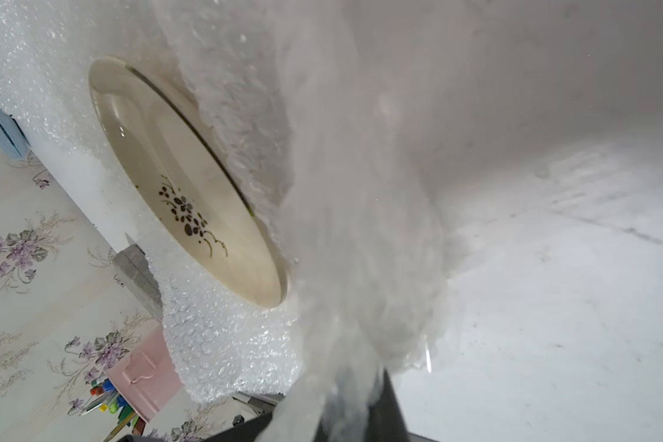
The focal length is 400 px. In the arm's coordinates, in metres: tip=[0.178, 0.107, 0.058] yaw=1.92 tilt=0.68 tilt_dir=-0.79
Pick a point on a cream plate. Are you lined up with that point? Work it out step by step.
Cream plate: at (154, 155)
Going straight down, the gripper lands at: (458, 234)
Gap right in the image ≈ -0.191 m
Gap up in the image ≈ -0.062 m, ignoring height (the point only appears above the landing spot because of the viewpoint)
Image right, in the arm's axes = (cos(yaw), sin(yaw)) = (cos(1.92), sin(1.92)) = (-0.342, 0.940)
Image up, in the arm's axes = (-sin(yaw), cos(yaw)) = (-0.940, -0.342)
Move = gap right × image right + gap up × image up = -0.191 × (-0.342, 0.940) + (-0.062) × (-0.940, -0.342) = (0.124, -0.158) m
New position = tip + move = (0.178, 0.107) + (0.124, -0.158) = (0.302, -0.051) m
Distance to move = √(0.124² + (-0.158)²) = 0.201 m
Lined up (within 0.02 m)? 0.201 ≥ 0.02, so no
